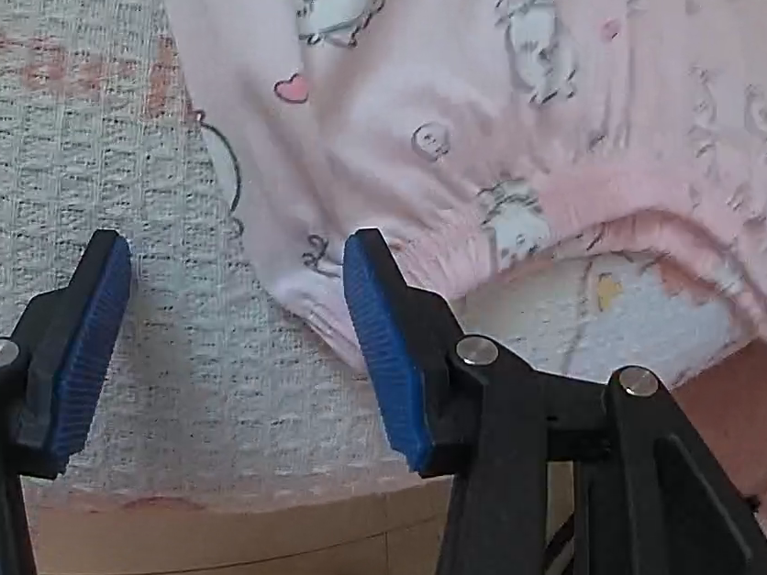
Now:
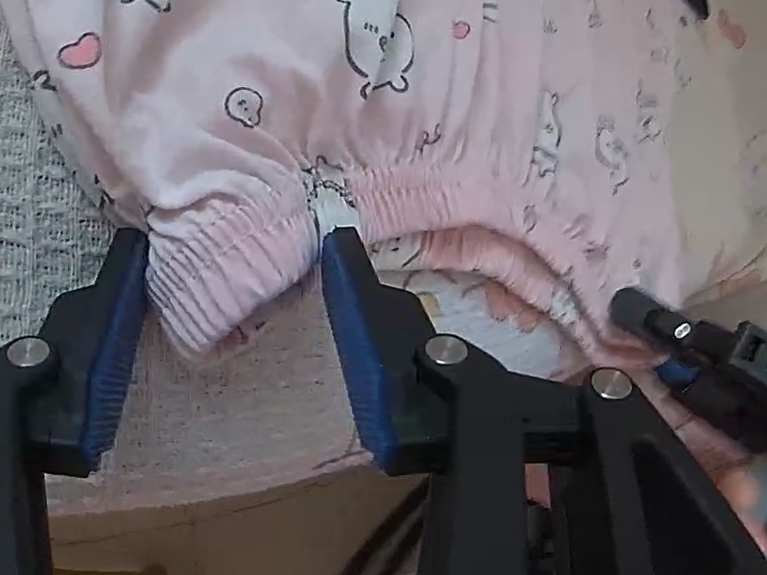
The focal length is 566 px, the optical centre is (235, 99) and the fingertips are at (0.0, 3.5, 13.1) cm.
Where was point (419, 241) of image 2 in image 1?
[598, 230]
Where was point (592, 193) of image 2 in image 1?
[749, 163]
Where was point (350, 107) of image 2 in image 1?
[525, 121]
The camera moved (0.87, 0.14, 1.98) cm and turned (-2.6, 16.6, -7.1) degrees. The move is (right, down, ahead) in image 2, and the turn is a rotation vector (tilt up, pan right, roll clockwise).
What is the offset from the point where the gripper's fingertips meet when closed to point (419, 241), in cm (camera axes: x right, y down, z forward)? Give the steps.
In image 1: (598, 230)
Lens distortion: too large to triangulate
Depth by eye ≈ 15.2 cm
Right of the camera ≈ 5.3 cm
Down from the camera ≈ 4.1 cm
From the fingertips = (right, down, depth) − fingertips = (5.3, 4.1, 15.2) − (0.0, 3.5, 13.1) = (5.3, 0.6, 2.1) cm
Between the fingers? no
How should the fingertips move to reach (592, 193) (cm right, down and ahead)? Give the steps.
In image 1: (749, 163)
Lens distortion: too large to triangulate
Depth by eye ≈ 21.2 cm
Right of the camera ≈ 15.8 cm
Down from the camera ≈ 4.2 cm
From the fingertips = (right, down, depth) − fingertips = (15.8, 4.2, 21.2) − (0.0, 3.5, 13.1) = (15.8, 0.7, 8.1) cm
Between the fingers? no
